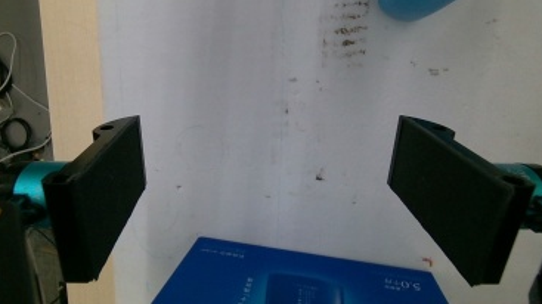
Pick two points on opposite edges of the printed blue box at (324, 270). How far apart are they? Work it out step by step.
True span ≈ 24.4 cm
Edge pixels: (176, 270), (418, 270)
Span in pixels = 418 - 176 = 242 px
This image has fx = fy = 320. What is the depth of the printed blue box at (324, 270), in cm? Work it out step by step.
Distance = focal length * true span / span in pixels = 320 * 24.4 / 242 = 32.3 cm
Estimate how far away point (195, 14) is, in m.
0.328
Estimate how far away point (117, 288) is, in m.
0.414
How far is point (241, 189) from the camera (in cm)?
35.0
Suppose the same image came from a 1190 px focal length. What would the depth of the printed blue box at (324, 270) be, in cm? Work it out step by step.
Distance = focal length * true span / span in pixels = 1190 * 24.4 / 242 = 120.0 cm
